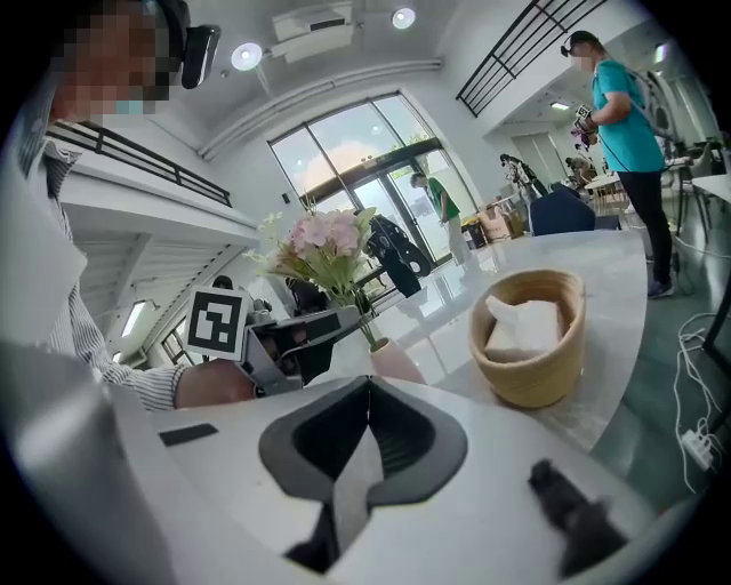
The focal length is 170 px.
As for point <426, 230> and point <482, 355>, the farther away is point <426, 230>.
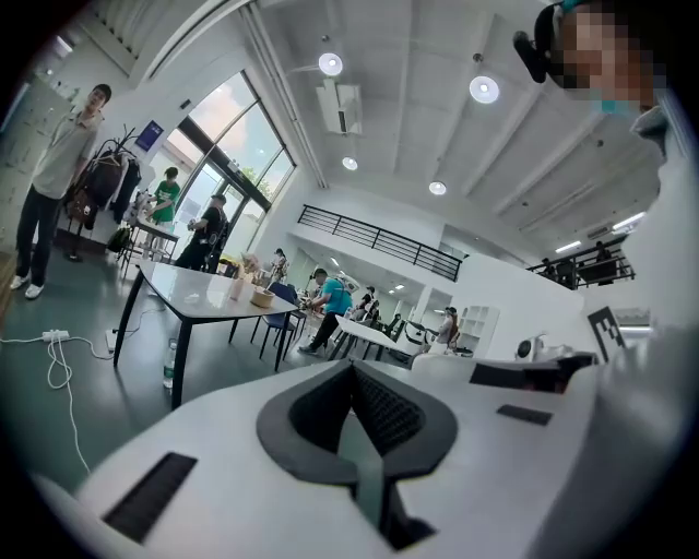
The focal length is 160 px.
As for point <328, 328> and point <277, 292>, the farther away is point <328, 328>.
